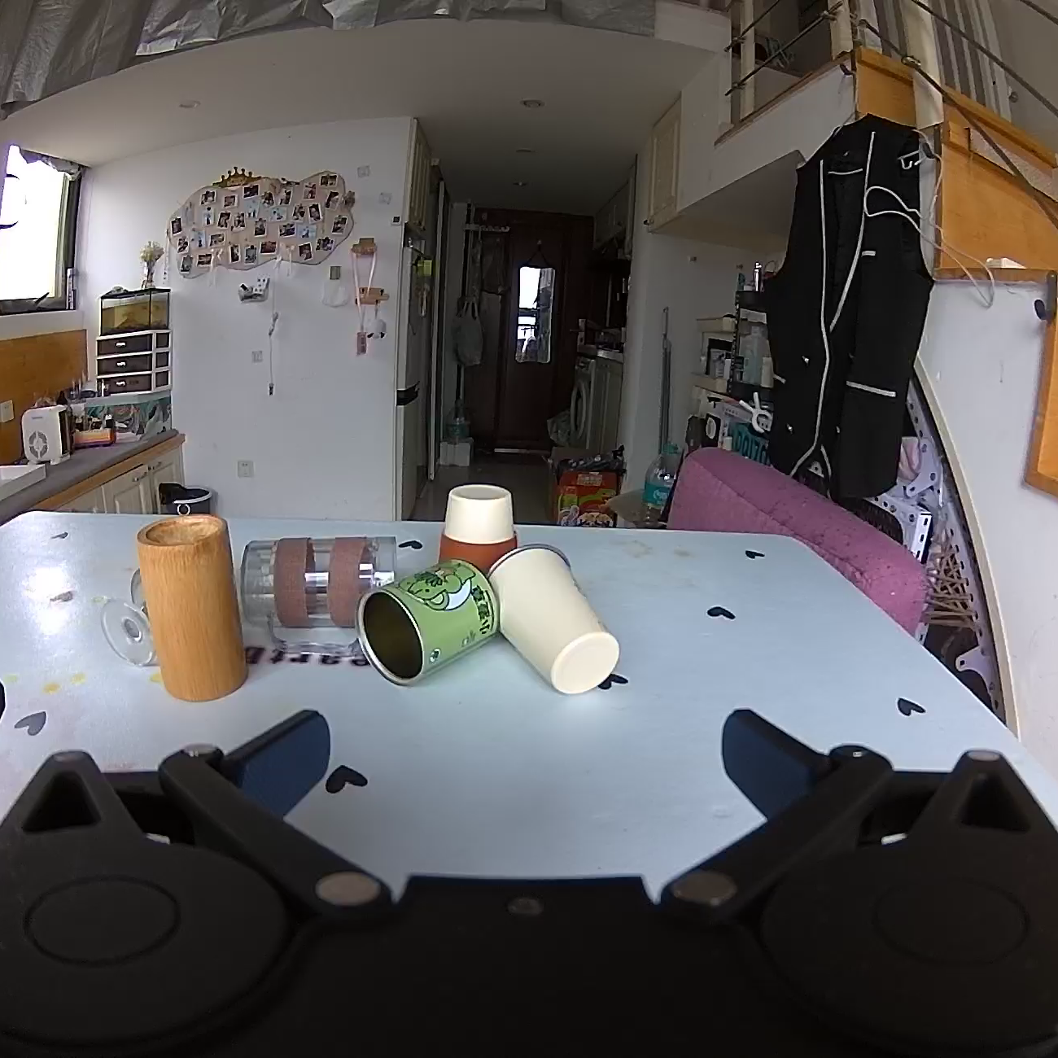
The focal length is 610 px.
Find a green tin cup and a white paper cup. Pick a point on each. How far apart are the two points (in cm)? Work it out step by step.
Green tin cup: pixel (427, 622), depth ~ 40.4 cm
White paper cup: pixel (553, 619), depth ~ 42.7 cm
Gap in the image plane ~ 8.5 cm
Depth gap = 42.7 - 40.4 = 2.3 cm
Distance = sqrt(gap in the image plane**2 + depth gap**2) = sqrt(8.5**2 + 2.3**2) = 8.8 cm
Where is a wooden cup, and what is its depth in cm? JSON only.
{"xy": [190, 608], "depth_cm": 35.5}
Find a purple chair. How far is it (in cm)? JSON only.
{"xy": [796, 522], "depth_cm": 86.4}
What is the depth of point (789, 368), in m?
1.02
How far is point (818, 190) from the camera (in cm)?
86.7
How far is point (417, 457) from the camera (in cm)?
316.2
